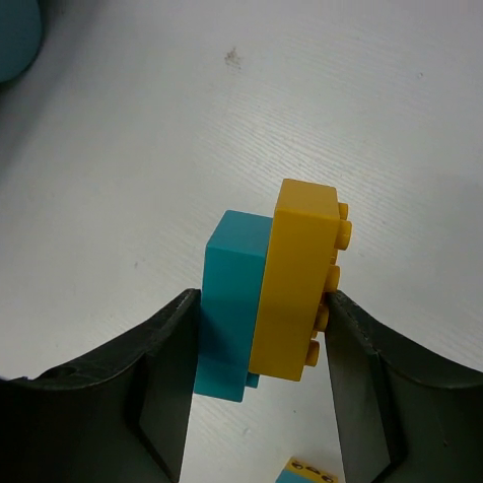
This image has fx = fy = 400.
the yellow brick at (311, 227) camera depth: 11.8 centimeters.
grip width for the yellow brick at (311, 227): 2.4 centimeters.
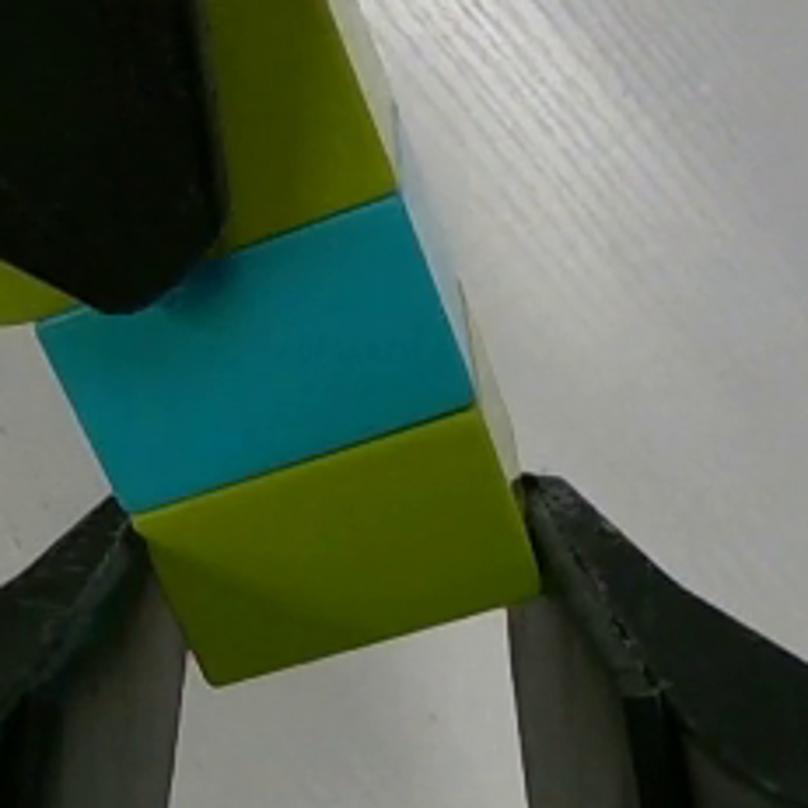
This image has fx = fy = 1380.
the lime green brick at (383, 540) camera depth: 11.8 centimeters.
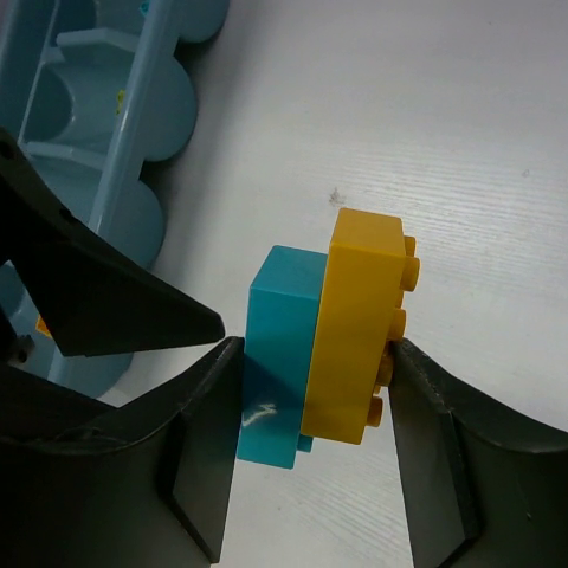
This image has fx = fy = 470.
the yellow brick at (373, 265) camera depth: 11.8 centimeters.
